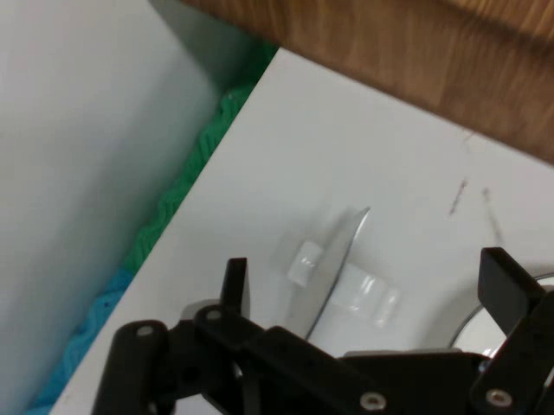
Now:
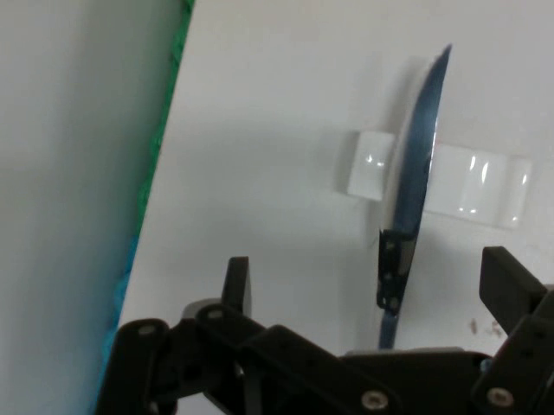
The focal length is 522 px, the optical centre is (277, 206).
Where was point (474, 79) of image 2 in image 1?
[384, 230]
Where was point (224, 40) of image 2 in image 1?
[239, 157]
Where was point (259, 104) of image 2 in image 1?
[249, 203]
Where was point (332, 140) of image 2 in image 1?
[288, 240]
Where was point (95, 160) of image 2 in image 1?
[116, 202]
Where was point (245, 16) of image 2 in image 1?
[257, 147]
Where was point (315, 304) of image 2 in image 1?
hidden
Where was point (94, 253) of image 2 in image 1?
[88, 271]
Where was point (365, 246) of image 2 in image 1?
[288, 315]
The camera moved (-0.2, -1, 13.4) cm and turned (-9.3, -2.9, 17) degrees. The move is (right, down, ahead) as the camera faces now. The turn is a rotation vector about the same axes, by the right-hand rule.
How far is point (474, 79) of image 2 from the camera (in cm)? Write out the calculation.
In image 1: (384, 230)
Lens distortion: small
With the camera's turn undone = (384, 230) rotated by (9.3, 2.9, -17) degrees = (403, 109)
Disparity in x = 403 − 474 = -71 px
Pixels from centre = 403 − 277 = 126 px
Depth = (focal length × move right − pixels from centre × move ahead) ÷ disparity = (522 × (-0.2) − 126 × 13.4) ÷ (-71) = (-104.4 − 1688.4) ÷ (-71) = -1792.8 ÷ (-71) = 25.3 cm
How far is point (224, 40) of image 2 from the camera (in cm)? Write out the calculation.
In image 1: (239, 157)
Lens distortion: small
With the camera's turn undone = (239, 157) rotated by (9.3, 2.9, -17) degrees = (239, 81)
Disparity in y = 81 − 40 = 41 px
Pixels from centre = 81 − 206 = -125 px
Depth = (focal length × move down − pixels from centre × move ahead) ÷ disparity = (522 × (-1) − (-125) × 13.4) ÷ 41 = (-522 − (-1675)) ÷ 41 = 1153 ÷ 41 = 28.1 cm
